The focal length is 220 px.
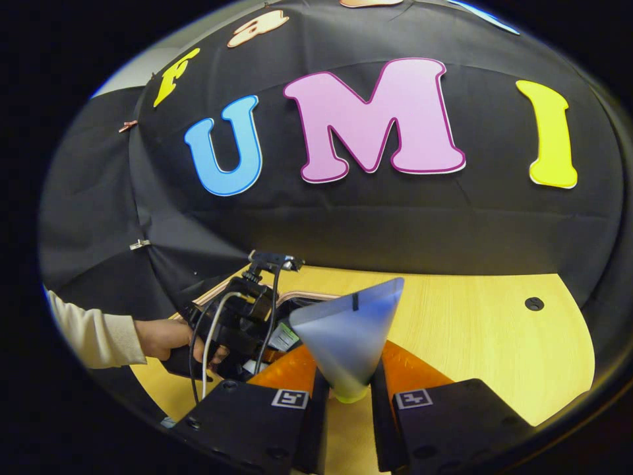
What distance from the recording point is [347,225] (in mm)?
529

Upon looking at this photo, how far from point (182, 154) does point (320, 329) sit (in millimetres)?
815

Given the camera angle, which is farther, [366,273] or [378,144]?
[366,273]

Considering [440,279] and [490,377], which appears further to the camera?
[440,279]

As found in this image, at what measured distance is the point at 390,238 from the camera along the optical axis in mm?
499

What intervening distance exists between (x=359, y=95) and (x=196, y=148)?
527 millimetres

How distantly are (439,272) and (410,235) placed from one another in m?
0.156

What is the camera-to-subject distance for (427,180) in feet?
1.249

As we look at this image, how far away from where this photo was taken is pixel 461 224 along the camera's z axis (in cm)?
39.4

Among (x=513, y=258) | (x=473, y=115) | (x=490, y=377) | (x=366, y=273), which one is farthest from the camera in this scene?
(x=366, y=273)

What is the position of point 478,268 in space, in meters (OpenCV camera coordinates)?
(0.422, 0.093, 0.431)

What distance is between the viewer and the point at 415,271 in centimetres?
52.7

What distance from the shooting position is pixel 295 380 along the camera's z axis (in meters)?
0.080

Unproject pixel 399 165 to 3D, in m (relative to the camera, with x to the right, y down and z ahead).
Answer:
(0.167, -0.170, 0.388)

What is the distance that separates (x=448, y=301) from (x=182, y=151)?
0.973m

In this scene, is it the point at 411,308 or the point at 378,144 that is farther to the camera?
the point at 411,308

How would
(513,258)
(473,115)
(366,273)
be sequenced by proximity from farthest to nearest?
(366,273) → (513,258) → (473,115)

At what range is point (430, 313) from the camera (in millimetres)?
395

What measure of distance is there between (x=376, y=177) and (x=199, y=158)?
21.81 inches

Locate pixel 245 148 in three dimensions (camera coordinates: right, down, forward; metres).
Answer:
(-0.198, -0.267, 0.501)

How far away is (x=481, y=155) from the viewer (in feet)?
0.981

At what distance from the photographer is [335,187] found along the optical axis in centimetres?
47.6

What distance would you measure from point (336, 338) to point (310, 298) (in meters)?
0.417
